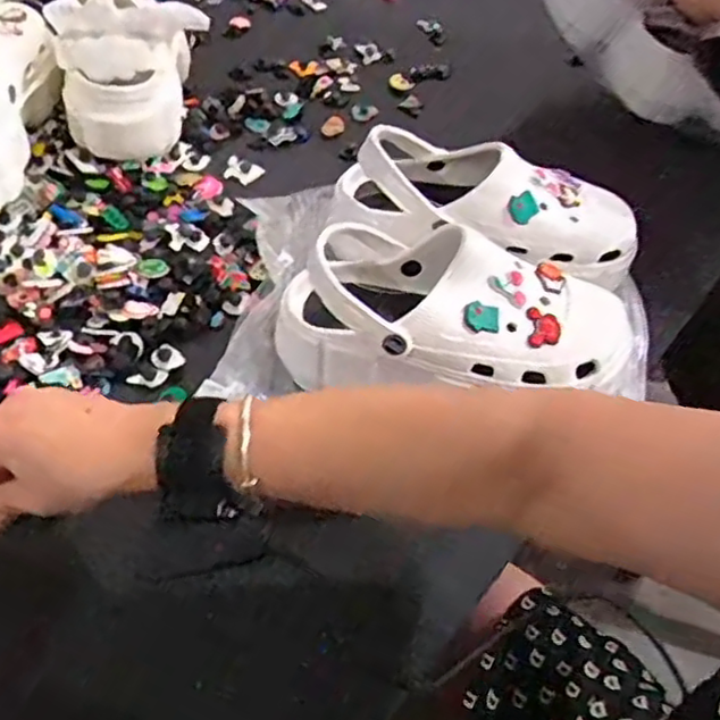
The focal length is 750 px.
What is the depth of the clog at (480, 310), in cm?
53.0
